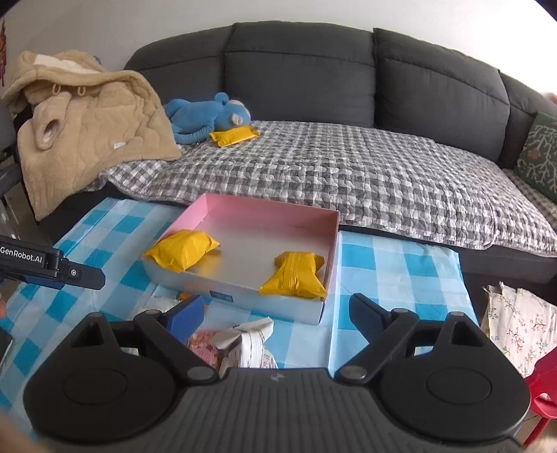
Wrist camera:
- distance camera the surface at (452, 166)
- About 0.587m.
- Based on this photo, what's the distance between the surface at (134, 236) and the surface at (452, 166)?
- About 0.805m.
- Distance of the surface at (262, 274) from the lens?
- About 0.371m.
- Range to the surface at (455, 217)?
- About 0.420m.
